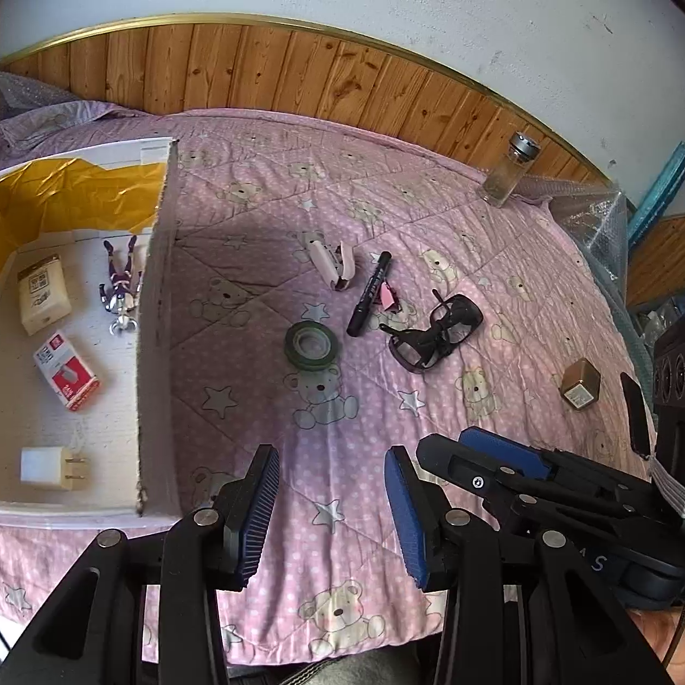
Q: Before the grasp: does the tape roll fit within a 31 millimetres grip aperture?
A: No
Q: Compare the depth of the pink quilt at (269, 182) and the tape roll. Which is farther?
A: pink quilt
Q: How much is the distance from the pink quilt at (269, 182) to the tape roll at (311, 346)? [mm]
A: 273
